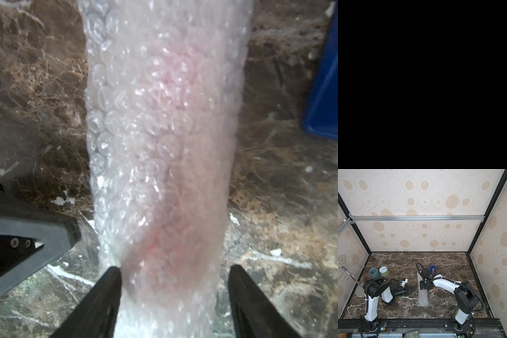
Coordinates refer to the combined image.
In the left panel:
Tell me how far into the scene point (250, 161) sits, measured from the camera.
4.9 inches
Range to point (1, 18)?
5.9 inches
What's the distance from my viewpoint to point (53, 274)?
7.4 inches
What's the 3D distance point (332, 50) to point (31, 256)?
7.6 inches
